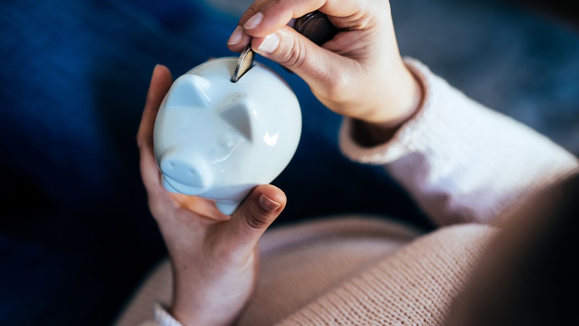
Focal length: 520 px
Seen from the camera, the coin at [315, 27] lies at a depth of 31.7cm.
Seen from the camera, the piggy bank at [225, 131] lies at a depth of 26.4cm.
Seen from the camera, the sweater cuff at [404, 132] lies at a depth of 36.9cm.
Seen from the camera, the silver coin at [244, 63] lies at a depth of 27.9cm.
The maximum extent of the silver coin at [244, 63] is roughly 2.2cm.
